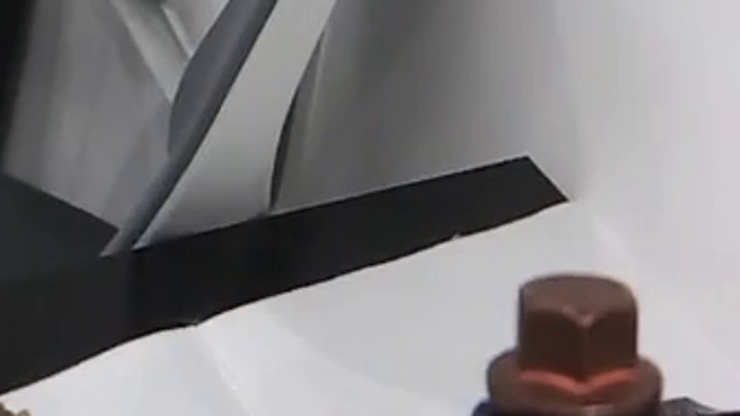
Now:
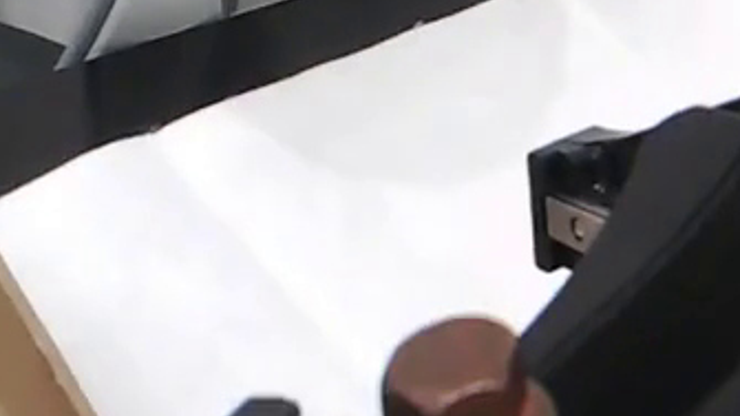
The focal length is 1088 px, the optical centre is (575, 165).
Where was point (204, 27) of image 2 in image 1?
[252, 223]
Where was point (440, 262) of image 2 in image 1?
out of view
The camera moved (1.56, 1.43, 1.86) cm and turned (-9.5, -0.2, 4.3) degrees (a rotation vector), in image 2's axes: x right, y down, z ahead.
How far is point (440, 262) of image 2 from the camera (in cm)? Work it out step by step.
In image 1: out of view, so can't triangulate
Depth by eye ≈ 46.8 cm
